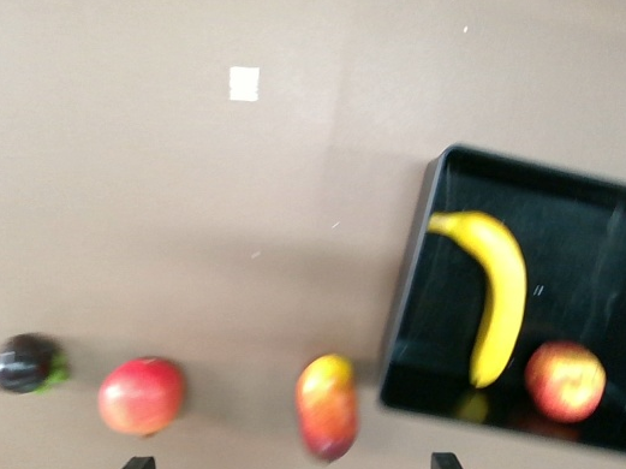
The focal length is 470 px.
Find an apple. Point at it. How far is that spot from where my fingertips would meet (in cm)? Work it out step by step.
Where the fingertips would meet: pixel (296, 465), depth ≈ 16.4 cm
Apple: pixel (564, 373), depth ≈ 45.8 cm
Forward = object depth - fingertip depth = 45.8 - 16.4 = 29.4 cm
Right of the fingertips ≈ 24.6 cm
Down from the fingertips ≈ 2.1 cm
Straight-line distance = √(forward² + right² + down²) = √(29.4² + 24.6² + 2.1²) = 38.4 cm
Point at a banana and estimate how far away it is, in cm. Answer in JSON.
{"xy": [478, 232], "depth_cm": 44.1}
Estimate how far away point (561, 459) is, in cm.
55.1
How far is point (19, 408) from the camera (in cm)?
54.2
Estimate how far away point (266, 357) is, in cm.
52.1
